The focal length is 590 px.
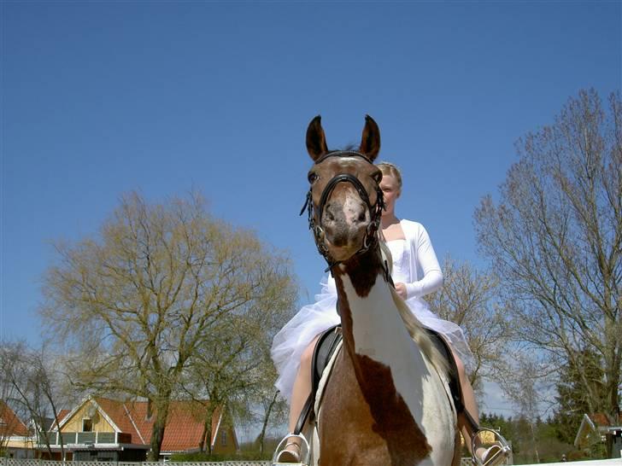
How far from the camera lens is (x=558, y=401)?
25.5 metres

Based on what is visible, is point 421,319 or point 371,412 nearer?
point 371,412

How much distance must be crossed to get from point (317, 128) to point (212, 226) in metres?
29.8

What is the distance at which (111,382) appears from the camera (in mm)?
29781

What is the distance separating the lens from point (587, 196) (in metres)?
25.0

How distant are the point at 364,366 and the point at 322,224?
887 millimetres

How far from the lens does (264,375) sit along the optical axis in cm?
3259

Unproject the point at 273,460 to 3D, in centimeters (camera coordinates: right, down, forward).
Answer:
(-23, 141, 366)

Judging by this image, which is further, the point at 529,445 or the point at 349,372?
the point at 529,445

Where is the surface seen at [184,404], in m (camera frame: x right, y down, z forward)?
(-6.58, 8.89, 30.70)

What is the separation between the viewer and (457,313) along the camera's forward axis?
28.4 m

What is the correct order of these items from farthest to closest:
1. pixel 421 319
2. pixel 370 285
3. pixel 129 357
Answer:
pixel 129 357 > pixel 421 319 > pixel 370 285

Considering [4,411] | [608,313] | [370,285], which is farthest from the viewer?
[4,411]

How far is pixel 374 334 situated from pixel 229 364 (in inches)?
1191

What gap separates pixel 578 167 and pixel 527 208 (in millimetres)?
2777

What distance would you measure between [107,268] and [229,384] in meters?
9.01

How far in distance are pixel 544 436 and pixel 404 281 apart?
146 feet

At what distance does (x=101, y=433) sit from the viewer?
166 feet

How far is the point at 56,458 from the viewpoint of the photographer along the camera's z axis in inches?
2021

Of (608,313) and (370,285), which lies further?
(608,313)

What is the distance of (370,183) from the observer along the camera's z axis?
3.07m

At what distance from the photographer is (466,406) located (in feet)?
12.8

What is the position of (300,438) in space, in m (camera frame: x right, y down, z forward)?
(-0.07, 1.27, 3.65)
